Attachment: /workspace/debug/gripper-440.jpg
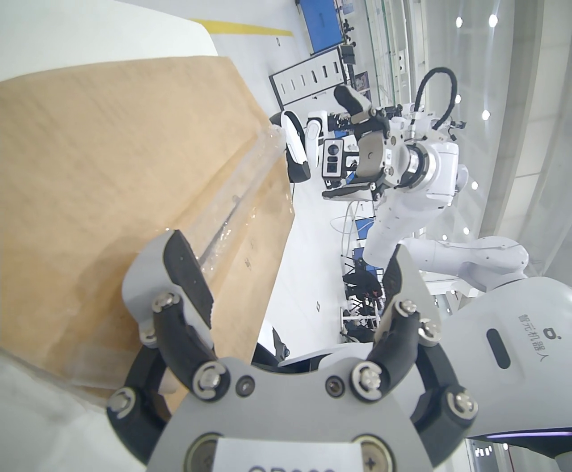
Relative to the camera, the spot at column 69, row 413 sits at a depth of 0.180 m.
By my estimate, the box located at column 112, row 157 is 0.102 m from the camera.
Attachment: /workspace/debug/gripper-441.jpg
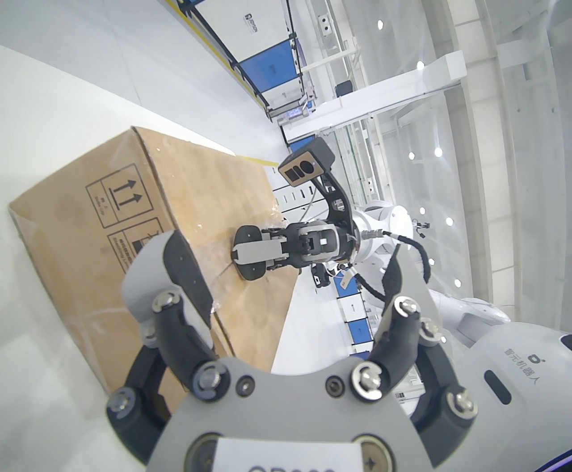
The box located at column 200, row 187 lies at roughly 0.186 m from the camera.
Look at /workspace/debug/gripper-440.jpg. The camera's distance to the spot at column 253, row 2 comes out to 2.496 m.
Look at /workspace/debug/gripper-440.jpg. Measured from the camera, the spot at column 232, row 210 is 0.170 m away.
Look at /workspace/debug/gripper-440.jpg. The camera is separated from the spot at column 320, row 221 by 3.910 m.
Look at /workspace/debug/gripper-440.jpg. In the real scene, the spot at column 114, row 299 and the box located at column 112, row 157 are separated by 0.070 m, point to point.
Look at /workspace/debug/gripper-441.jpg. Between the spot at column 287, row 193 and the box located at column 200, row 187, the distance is 3.050 m.
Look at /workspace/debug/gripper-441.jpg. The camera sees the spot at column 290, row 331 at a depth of 2.691 m.
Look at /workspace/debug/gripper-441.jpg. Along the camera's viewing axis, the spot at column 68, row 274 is 0.168 m out.
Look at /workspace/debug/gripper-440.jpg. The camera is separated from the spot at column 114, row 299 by 0.086 m.
